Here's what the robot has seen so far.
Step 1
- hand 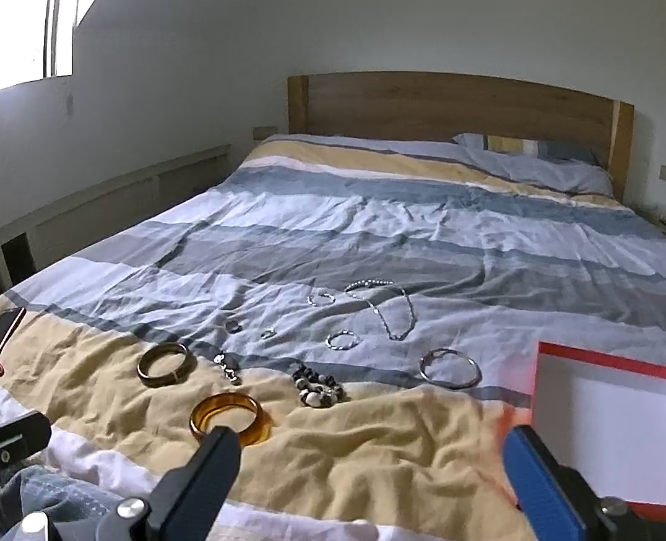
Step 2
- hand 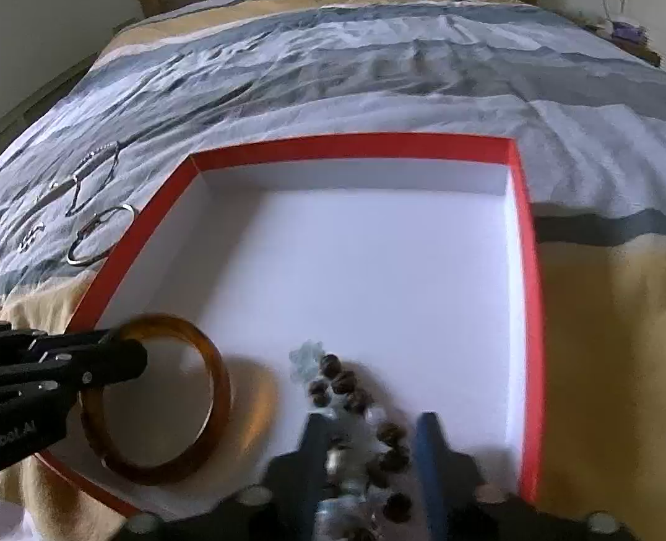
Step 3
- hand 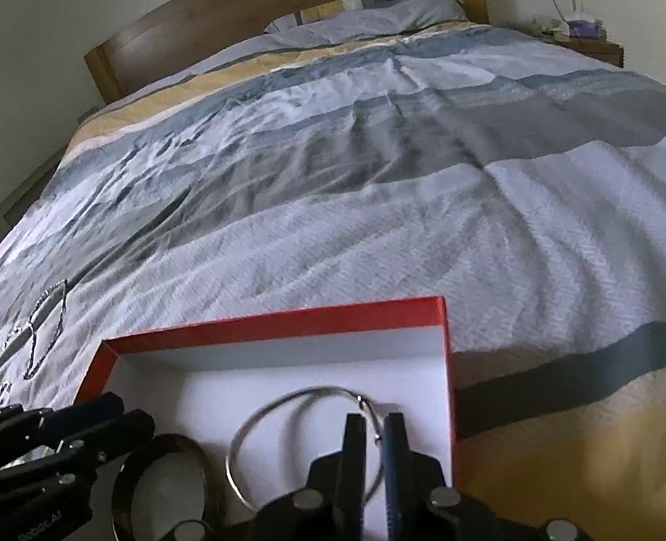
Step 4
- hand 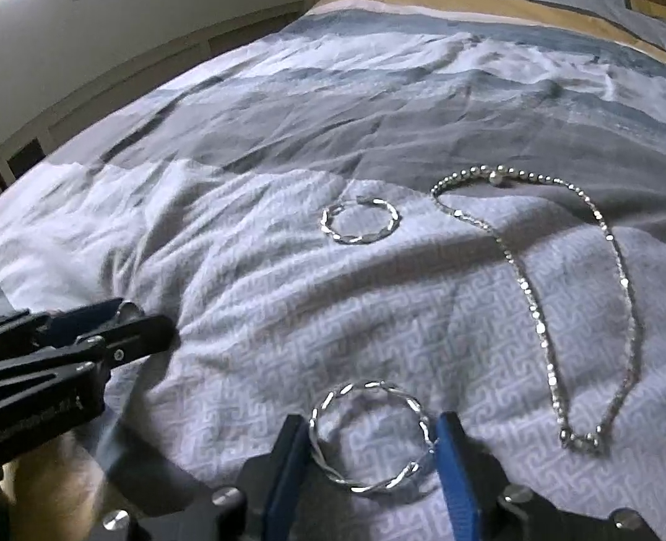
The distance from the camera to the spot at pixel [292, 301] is 0.5 feet.
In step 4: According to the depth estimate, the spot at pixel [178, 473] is 0.4 feet from the camera.
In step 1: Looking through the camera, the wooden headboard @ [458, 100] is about 5.6 feet away.
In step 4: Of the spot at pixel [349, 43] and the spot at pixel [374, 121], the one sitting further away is the spot at pixel [349, 43].
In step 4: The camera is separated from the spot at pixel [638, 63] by 1.6 feet.
